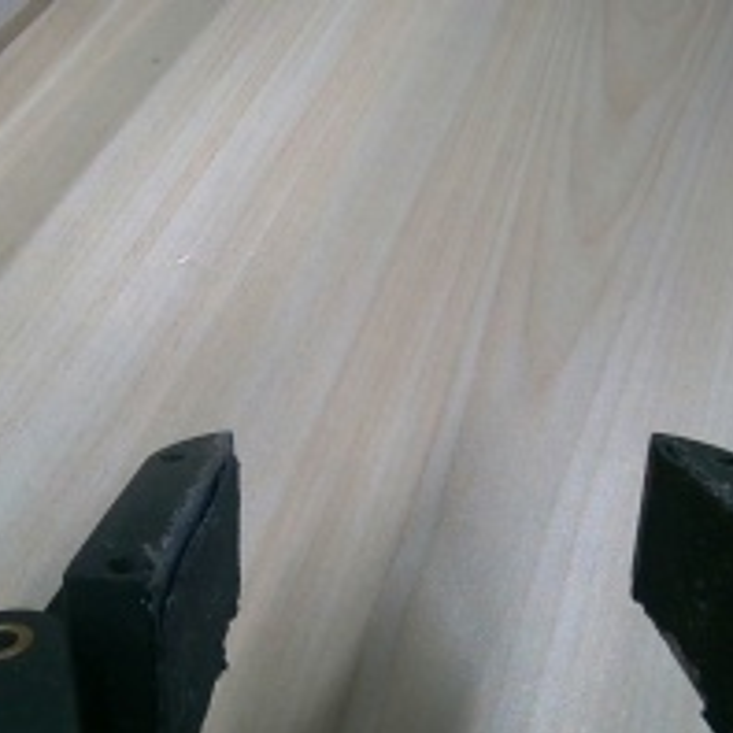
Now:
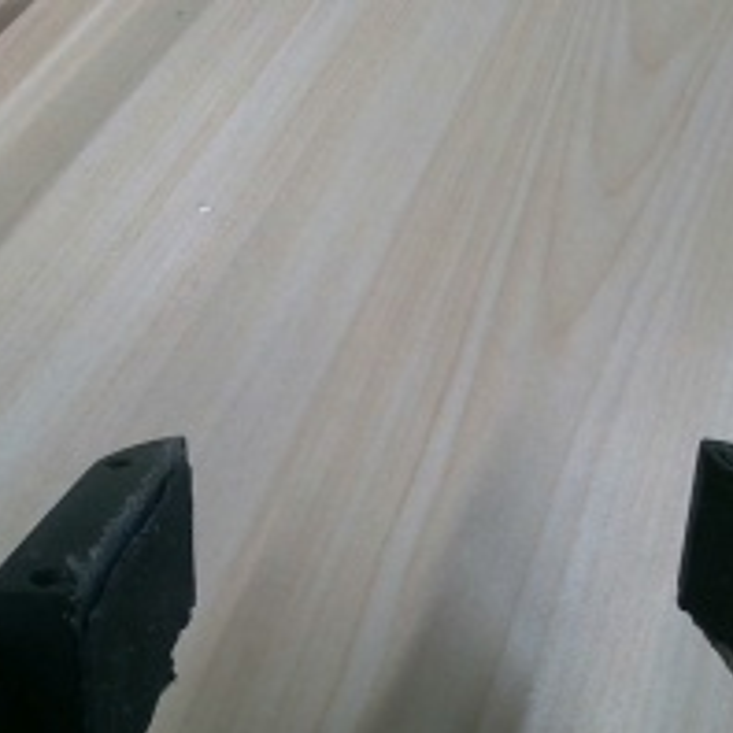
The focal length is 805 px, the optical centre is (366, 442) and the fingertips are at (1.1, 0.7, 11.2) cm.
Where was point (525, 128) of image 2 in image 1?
[504, 176]
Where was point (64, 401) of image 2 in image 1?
[47, 467]
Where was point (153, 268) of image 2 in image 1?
[135, 324]
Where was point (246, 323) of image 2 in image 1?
[230, 383]
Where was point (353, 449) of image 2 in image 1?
[353, 477]
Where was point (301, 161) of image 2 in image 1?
[282, 212]
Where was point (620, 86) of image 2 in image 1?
[595, 132]
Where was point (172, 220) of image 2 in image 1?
[152, 274]
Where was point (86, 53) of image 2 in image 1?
[62, 101]
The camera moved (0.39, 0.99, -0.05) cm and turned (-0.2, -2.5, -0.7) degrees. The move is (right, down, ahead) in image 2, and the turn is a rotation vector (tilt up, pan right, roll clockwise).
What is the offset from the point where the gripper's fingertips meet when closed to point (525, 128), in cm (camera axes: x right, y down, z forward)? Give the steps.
In image 1: (504, 176)
Lens distortion: small
Corrected for the turn = (504, 176) rotated by (0.2, 2.5, 0.7) degrees = (544, 173)
Shift in y = 173 − 128 = 45 px
Pixels from centre = 173 − 442 = -269 px
Depth = (focal length × move down − pixels from centre × move ahead) ÷ shift = (805 × 0.99 − (-269) × (-0.05)) ÷ 45 = (796.95 − 13.45) ÷ 45 = 783.5 ÷ 45 = 17.4 cm
Right of the camera = (x − centre x) × depth ÷ focal length = (525 − 366) × 17.4 ÷ 805 = 3.4 cm
Down from the camera = (y − centre y) × depth ÷ focal length = (128 − 442) × 17.4 ÷ 805 = -6.8 cm
Offset = (right, down, depth) − fingertips = (3.4, -6.8, 17.4) − (1.1, 0.7, 11.2) = (2.3, -7.5, 6.2) cm
Is that point where the fingertips would close? no
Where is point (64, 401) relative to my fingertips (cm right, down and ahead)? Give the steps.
In image 1: (47, 467)
Lens distortion: small
Corrected for the turn = (47, 467) rotated by (0.2, 2.5, 0.7) degrees = (87, 460)
Shift in y = 460 − 401 = 59 px
Pixels from centre = 460 − 442 = 18 px
Depth = (focal length × move down − pixels from centre × move ahead) ÷ shift = (805 × 0.99 − 18 × (-0.05)) ÷ 59 = (796.95 − (-0.9)) ÷ 59 = 797.85 ÷ 59 = 13.5 cm
Right of the camera = (x − centre x) × depth ÷ focal length = (64 − 366) × 13.5 ÷ 805 = -5.1 cm
Down from the camera = (y − centre y) × depth ÷ focal length = (401 − 442) × 13.5 ÷ 805 = -0.7 cm
Offset = (right, down, depth) − fingertips = (-5.1, -0.7, 13.5) − (1.1, 0.7, 11.2) = (-6.2, -1.4, 2.3) cm
Is that point where the fingertips would close? no
